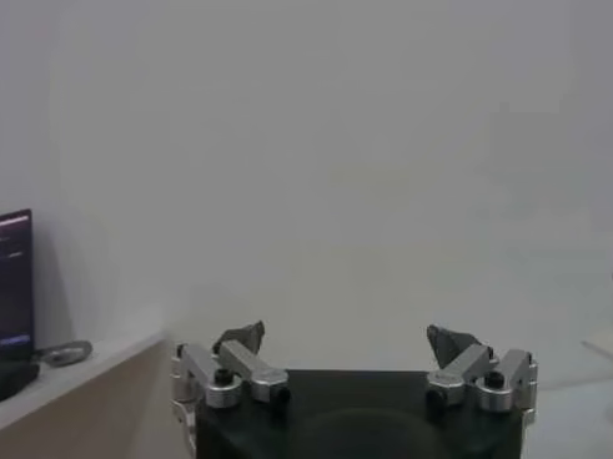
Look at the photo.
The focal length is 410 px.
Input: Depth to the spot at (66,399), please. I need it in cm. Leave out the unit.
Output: 74.3
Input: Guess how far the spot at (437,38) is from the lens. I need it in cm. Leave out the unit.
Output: 60.5
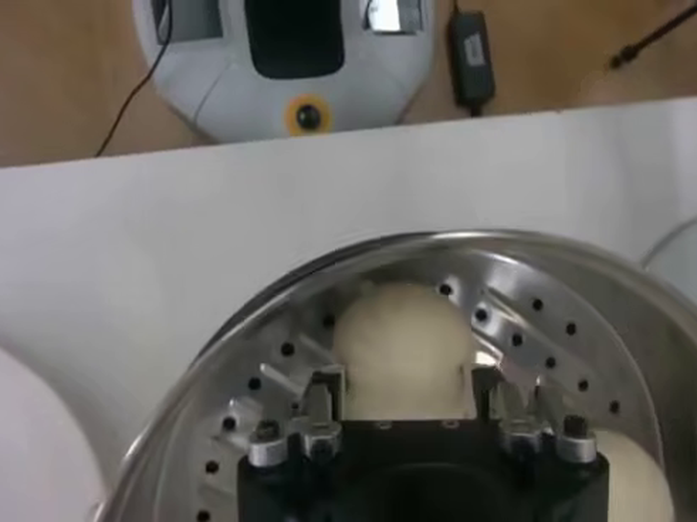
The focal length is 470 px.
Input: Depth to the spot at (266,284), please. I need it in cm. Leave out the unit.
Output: 38.3
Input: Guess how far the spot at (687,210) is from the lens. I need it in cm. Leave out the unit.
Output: 42.4
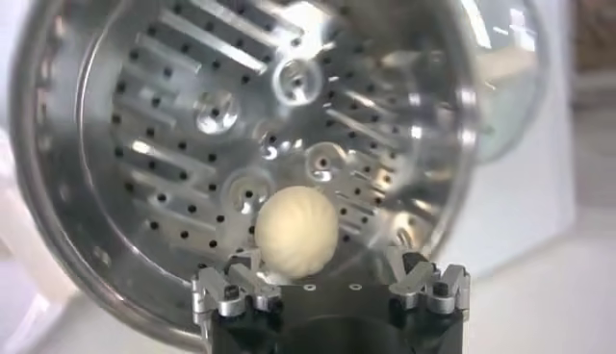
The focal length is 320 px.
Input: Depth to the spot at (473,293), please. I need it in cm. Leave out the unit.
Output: 54.3
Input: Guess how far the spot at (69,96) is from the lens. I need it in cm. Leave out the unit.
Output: 20.6
